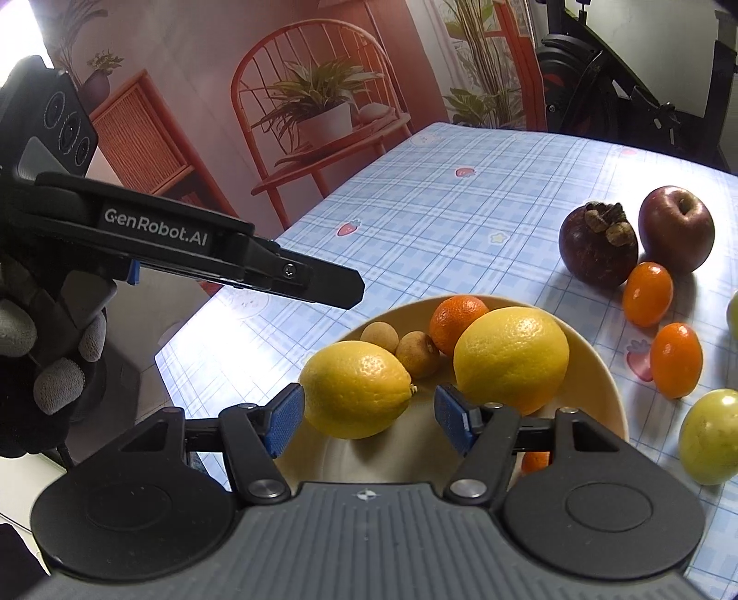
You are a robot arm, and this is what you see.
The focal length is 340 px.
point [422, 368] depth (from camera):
20.3cm.
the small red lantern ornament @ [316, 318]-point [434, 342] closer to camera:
Small red lantern ornament not visible.
